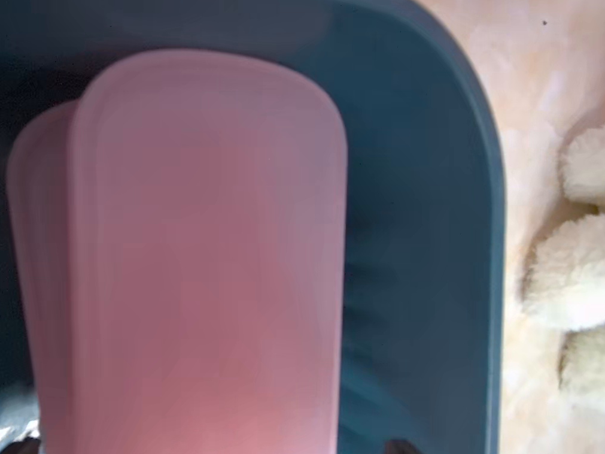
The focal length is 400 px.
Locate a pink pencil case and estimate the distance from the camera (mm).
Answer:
[203, 283], 96 mm

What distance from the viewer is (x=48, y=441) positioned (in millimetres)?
90

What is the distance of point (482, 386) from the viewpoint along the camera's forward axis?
141 mm

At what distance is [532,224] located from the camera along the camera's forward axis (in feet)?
0.846

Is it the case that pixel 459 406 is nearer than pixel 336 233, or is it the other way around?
pixel 336 233

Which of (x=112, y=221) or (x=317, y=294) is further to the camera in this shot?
(x=317, y=294)

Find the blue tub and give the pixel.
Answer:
(433, 141)

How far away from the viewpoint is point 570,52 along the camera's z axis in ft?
0.846

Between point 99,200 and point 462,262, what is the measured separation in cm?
10.9

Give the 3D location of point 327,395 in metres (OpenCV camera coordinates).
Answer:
(0.006, 0.047, 0.125)

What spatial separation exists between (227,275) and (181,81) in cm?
4.5

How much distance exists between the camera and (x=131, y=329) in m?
0.086

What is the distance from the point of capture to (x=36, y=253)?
9.0cm

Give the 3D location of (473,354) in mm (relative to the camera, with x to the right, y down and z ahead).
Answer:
(51, 37, 142)

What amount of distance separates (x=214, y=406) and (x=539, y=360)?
240mm

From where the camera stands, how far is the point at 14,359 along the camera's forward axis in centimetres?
10.0

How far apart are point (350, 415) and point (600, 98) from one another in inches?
9.05

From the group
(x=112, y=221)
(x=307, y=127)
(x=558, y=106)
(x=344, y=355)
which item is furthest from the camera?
(x=558, y=106)

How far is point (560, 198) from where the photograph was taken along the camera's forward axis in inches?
10.65
